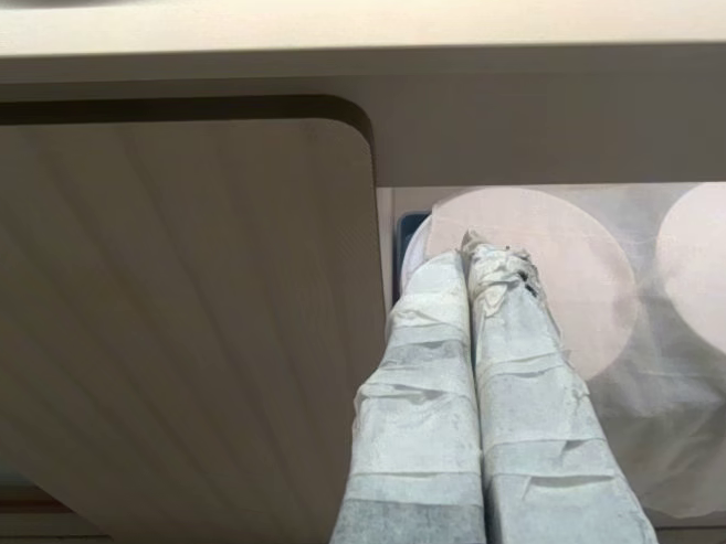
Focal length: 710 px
- So how far away from us is the spot at (346, 193) in this picture? [inches] Answer in JSON.
- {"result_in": 14.3}
- How far back from the lens is the spot at (401, 148)? [inches] Answer in JSON.
- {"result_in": 13.8}
- Tell me how far into the scene the spot at (113, 310) sits, measured from the camera. [inches] Answer in JSON.
- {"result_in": 18.5}
- What's the depth of the spot at (330, 148) in this frame? [inches] Answer in JSON.
- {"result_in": 13.2}
- Compare the spot at (24, 529) with the spot at (246, 450): which one is closer to the camera? Answer in JSON.
- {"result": "spot at (246, 450)"}
